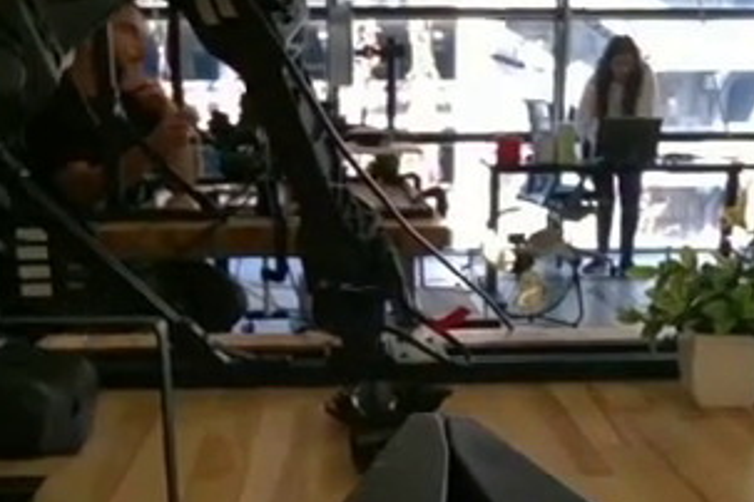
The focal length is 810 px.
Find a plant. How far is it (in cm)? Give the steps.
Location: (742, 292)
Opposite edges: (731, 255), (733, 334)
Apparent size = √((733 − 731)² + (334 − 255)²) = 79 px
True size ≈ 6.8 cm
Distance = focal length × true size / apparent size = 810 × 6.8 / 79 = 69.7 cm
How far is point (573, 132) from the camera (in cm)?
422.2
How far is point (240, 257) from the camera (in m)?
1.71
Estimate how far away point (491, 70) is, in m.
4.37
